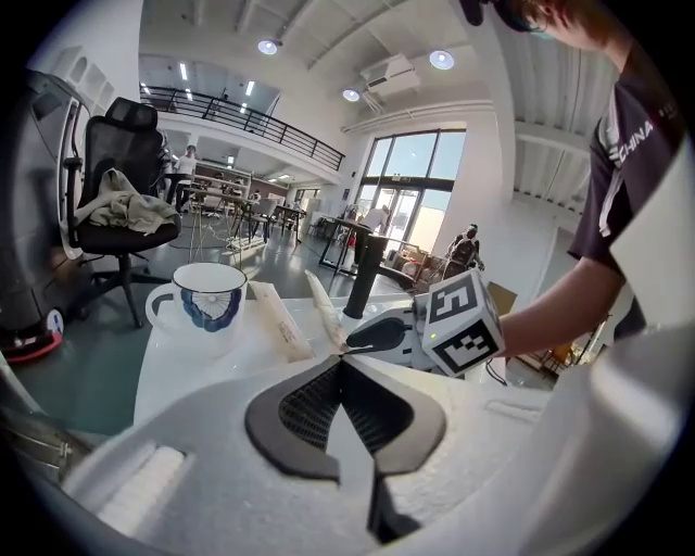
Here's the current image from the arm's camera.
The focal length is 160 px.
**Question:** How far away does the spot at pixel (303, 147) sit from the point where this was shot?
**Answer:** About 490 cm from the camera.

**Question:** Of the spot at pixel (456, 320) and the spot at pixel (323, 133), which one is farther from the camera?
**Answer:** The spot at pixel (323, 133) is the more distant one.

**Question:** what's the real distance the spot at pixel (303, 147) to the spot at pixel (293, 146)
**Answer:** About 36 cm, straight-line.

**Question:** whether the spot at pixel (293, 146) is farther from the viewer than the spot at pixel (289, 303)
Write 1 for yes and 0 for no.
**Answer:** 1

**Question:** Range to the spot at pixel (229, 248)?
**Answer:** Its depth is about 198 cm.

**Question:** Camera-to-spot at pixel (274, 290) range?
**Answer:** That's 30 cm.

